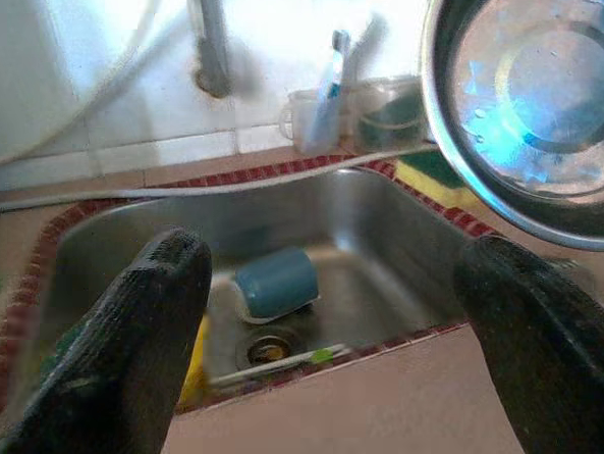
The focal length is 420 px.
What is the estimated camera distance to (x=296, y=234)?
1.923ft

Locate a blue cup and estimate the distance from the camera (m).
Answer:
[275, 282], 0.485 m

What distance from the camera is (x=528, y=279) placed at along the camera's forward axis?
77 millimetres

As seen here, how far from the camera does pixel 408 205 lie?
48.7 centimetres

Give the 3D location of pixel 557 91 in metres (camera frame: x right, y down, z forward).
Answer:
(0.115, -0.061, 0.183)

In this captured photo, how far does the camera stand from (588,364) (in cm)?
6.0

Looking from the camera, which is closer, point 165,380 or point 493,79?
point 165,380

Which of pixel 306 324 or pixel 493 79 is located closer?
pixel 493 79

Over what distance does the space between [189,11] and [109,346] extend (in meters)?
0.522

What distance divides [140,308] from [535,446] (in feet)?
0.235

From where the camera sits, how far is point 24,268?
1.184 feet

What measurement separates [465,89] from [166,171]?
44.7cm

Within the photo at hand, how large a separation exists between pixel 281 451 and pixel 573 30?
0.795ft

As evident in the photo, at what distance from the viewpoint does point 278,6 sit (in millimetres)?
528

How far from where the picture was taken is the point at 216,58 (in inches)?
18.27

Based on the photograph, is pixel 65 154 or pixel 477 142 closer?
pixel 477 142

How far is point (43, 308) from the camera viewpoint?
1.085 ft

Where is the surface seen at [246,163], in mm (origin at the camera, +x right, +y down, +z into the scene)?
(-76, -88, 571)
